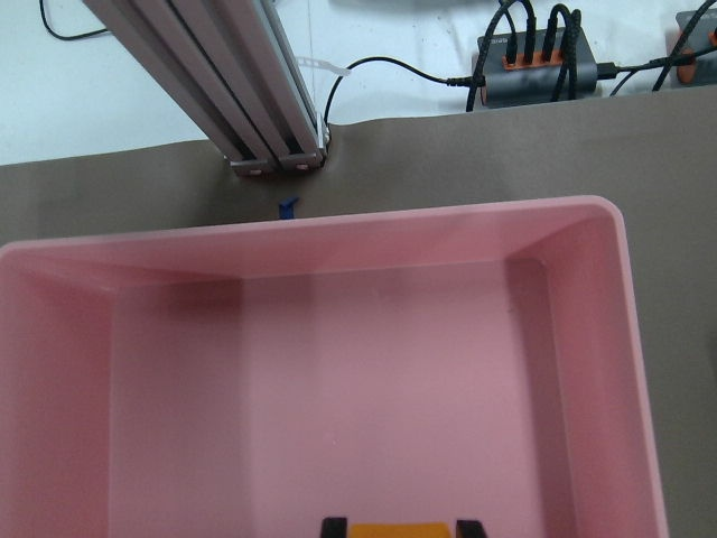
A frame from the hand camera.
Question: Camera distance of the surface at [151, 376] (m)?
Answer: I'd estimate 0.356 m.

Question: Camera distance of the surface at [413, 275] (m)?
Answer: I'd estimate 0.351 m.

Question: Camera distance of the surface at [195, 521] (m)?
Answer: I'd estimate 0.337 m.

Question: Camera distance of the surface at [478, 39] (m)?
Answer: I'd estimate 0.472 m.

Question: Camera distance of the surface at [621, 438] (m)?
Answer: I'd estimate 0.252 m.

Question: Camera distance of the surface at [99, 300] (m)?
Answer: I'd estimate 0.355 m.

